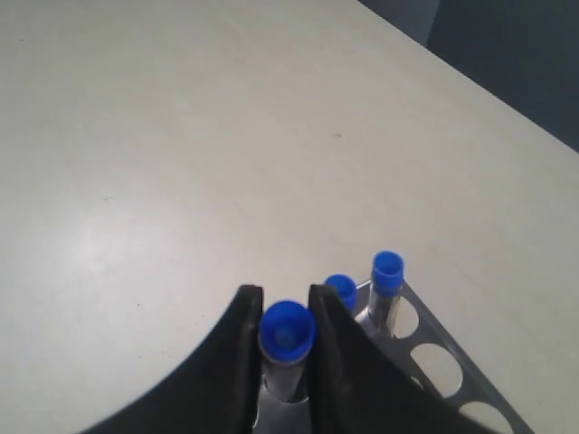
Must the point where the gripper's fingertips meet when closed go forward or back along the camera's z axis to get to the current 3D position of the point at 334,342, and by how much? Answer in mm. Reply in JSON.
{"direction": "back", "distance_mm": 33}

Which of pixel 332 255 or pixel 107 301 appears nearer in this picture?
pixel 107 301

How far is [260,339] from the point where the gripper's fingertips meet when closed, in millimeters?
25

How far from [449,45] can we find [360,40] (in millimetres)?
456

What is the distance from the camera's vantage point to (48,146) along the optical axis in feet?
1.207

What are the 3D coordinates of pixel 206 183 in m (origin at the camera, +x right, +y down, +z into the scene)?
(-0.065, -0.012, 0.355)

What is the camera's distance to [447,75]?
501mm

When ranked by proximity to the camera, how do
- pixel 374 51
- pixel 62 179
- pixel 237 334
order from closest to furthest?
1. pixel 237 334
2. pixel 62 179
3. pixel 374 51

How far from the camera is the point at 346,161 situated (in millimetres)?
389

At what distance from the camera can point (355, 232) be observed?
334mm

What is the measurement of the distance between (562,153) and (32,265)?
0.451 meters

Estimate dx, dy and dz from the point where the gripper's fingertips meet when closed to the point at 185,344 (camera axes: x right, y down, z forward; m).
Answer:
(-0.060, 0.054, 0.144)

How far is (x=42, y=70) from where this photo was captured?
17.29 inches

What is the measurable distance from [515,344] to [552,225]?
0.122 m

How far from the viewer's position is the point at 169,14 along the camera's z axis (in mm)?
541

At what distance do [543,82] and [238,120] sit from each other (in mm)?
589

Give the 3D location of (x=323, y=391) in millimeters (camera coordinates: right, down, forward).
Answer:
(7, 38, 89)

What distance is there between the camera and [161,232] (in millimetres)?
318

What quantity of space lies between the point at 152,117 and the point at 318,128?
152 mm

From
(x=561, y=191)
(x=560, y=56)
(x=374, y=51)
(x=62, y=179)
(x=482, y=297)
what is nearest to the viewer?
(x=482, y=297)

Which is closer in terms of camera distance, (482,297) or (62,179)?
(482,297)

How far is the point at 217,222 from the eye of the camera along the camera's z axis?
0.329 m

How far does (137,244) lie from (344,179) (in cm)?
17.1

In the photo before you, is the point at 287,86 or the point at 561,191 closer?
the point at 561,191

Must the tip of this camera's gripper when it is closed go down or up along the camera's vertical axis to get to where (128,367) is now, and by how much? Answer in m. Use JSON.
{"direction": "down", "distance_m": 0.063}

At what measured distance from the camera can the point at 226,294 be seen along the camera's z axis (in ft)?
0.949

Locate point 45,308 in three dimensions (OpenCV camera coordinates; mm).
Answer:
(-147, 66, 272)
